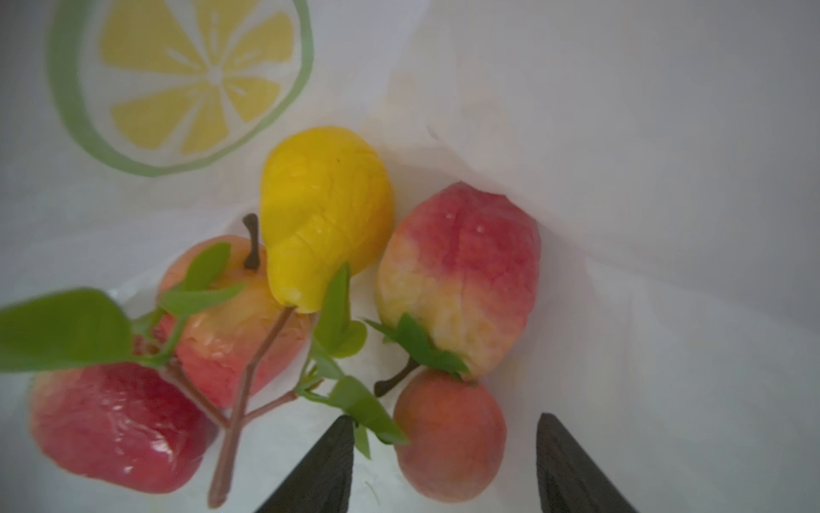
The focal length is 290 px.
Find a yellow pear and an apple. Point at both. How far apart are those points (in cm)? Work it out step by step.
Yellow pear: at (326, 213), depth ≈ 10.4 cm
Apple: at (115, 427), depth ≈ 11.8 cm
Difference across the image ≈ 12.2 cm
Depth difference = 11.8 - 10.4 = 1.4 cm
Distance = √(difference across the image² + depth difference²) = √(12.2² + 1.4²) = 12.3 cm
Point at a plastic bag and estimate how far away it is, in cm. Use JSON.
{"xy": [622, 134], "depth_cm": 12.9}
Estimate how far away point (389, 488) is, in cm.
12.3
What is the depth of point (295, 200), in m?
0.103
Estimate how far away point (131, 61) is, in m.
0.199
